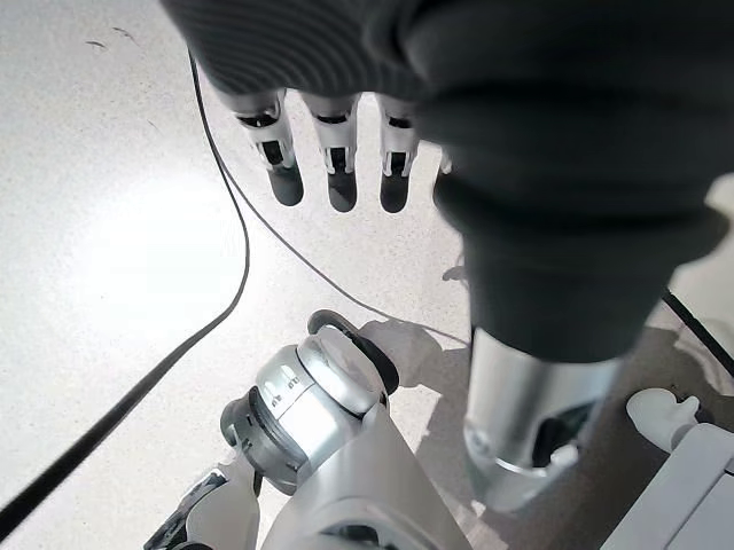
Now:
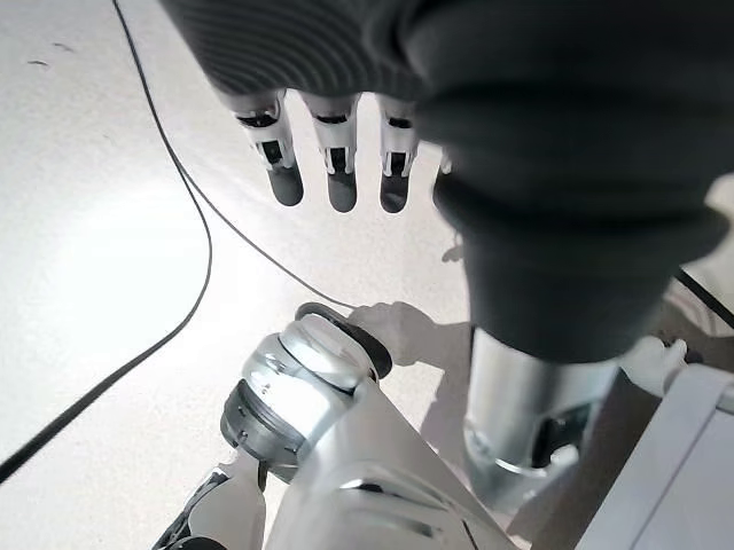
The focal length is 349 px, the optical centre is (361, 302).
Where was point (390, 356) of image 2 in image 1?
[398, 375]
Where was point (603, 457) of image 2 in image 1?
[601, 506]
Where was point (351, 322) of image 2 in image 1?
[363, 335]
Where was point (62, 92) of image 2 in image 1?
[114, 75]
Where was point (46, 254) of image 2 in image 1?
[75, 229]
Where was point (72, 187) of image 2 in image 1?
[111, 167]
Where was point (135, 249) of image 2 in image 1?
[163, 235]
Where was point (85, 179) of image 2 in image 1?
[124, 161]
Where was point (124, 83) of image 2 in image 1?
[175, 74]
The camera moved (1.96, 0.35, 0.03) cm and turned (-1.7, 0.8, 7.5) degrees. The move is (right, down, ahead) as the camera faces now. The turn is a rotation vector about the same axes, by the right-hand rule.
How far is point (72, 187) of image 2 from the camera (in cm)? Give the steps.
Same point in image 1: (111, 167)
Lens distortion: small
Without the rotation = (111, 167) rotated by (1.7, -0.8, -7.5) degrees = (84, 189)
Shift in x = 84 - 72 = 12 px
Pixels from centre = 84 - 361 = -277 px
Depth = (focal length * move right - pixels from centre * move ahead) / shift = (349 * 1.96 - (-277) * 0.03) / 12 = (684.04 - (-8.31)) / 12 = 692.35 / 12 = 57.7 cm
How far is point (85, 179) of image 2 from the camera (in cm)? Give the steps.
Same point in image 1: (124, 161)
Lens distortion: small
Without the rotation = (124, 161) rotated by (1.7, -0.8, -7.5) degrees = (97, 181)
Shift in x = 97 - 85 = 12 px
Pixels from centre = 97 - 361 = -264 px
Depth = (focal length * move right - pixels from centre * move ahead) / shift = (349 * 1.96 - (-264) * 0.03) / 12 = (684.04 - (-7.92)) / 12 = 691.96 / 12 = 57.7 cm
